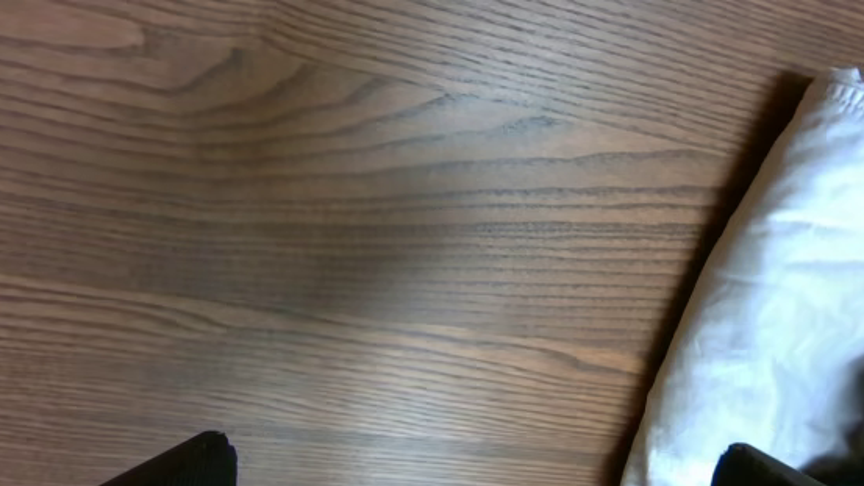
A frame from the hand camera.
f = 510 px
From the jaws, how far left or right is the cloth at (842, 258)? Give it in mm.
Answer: For the cloth: 193 mm to the right.
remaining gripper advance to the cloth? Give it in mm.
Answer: Roughly 173 mm ahead of the tips.
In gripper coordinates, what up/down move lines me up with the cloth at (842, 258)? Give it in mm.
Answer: Shift 33 mm down.
